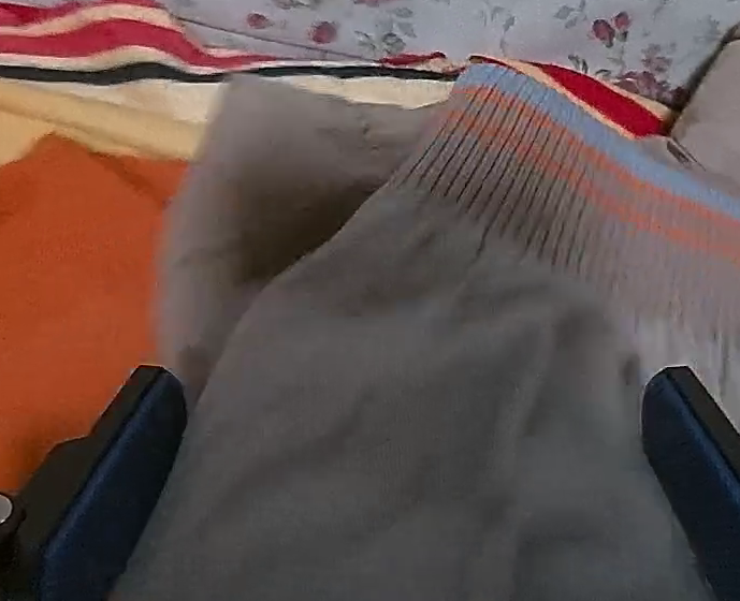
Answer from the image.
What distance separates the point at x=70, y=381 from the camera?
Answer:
Looks like 5.8 inches.
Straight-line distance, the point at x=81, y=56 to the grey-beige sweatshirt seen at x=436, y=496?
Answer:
About 7.3 inches, straight-line.
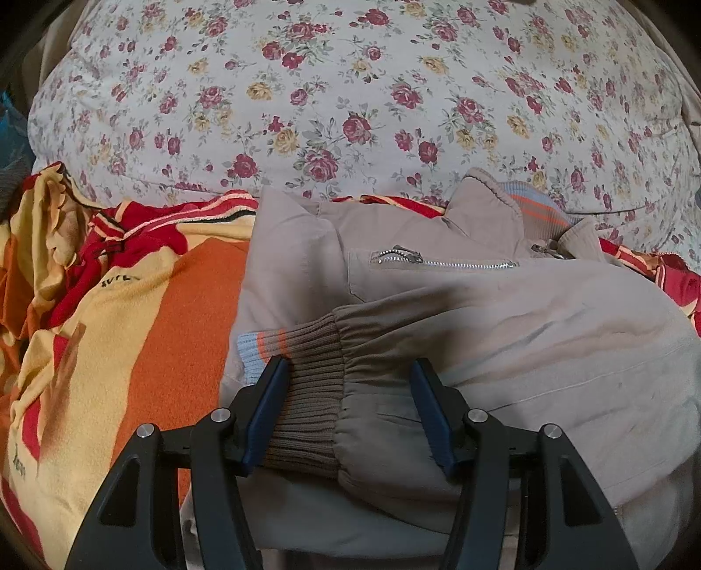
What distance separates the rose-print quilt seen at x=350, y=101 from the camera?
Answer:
Looks like 8.0 inches.
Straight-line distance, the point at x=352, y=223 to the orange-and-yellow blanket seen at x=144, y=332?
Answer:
About 6.8 inches, straight-line.
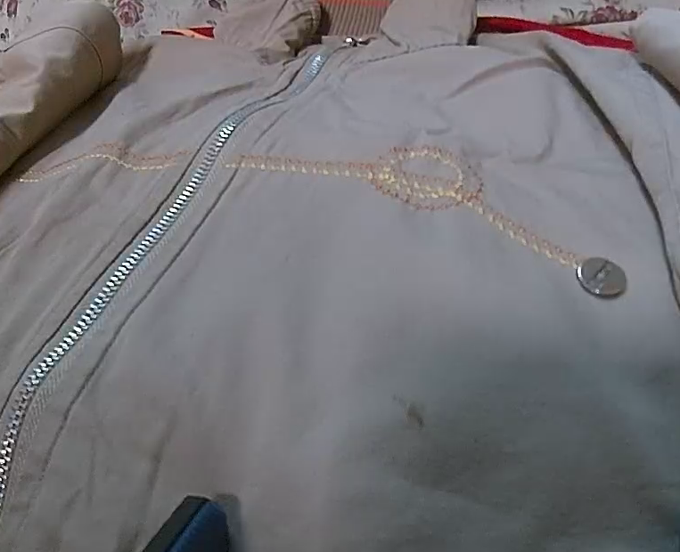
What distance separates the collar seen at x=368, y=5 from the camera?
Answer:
Looks like 12.9 inches.
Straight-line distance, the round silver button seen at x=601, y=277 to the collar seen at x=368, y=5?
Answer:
About 10.3 inches, straight-line.
